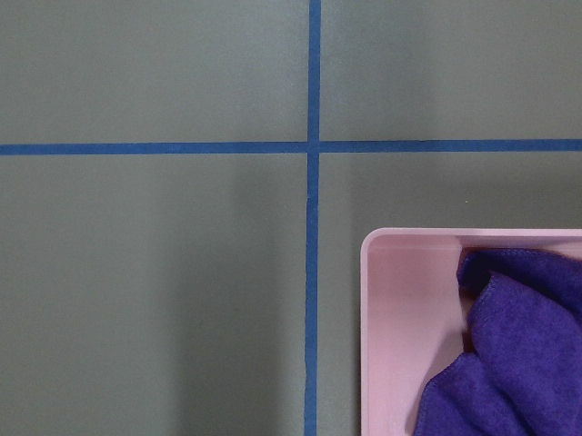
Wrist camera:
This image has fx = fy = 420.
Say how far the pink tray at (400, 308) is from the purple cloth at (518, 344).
3.4 in

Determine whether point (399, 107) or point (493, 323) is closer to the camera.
point (493, 323)

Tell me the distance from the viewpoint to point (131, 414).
14.0 in

